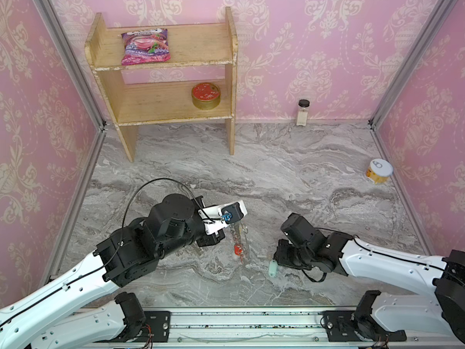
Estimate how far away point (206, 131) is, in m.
1.209
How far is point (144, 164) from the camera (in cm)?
109.5
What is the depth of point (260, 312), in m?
0.781
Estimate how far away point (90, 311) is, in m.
0.592
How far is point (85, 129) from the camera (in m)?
1.175
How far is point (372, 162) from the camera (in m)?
1.025
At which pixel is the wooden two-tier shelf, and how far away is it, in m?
(132, 107), 0.985 m
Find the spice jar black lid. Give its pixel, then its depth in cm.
(302, 114), 118.1 cm
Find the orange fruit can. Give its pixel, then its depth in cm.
(379, 171), 100.6 cm
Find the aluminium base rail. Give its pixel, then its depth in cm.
(204, 324), 76.3 cm
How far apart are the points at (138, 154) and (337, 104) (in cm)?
85.0
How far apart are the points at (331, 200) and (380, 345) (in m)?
0.418
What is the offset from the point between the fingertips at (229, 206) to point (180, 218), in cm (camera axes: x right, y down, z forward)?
-8.5, -1.9, -19.6
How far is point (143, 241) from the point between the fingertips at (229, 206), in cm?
22.2
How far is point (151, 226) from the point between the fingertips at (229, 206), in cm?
22.9
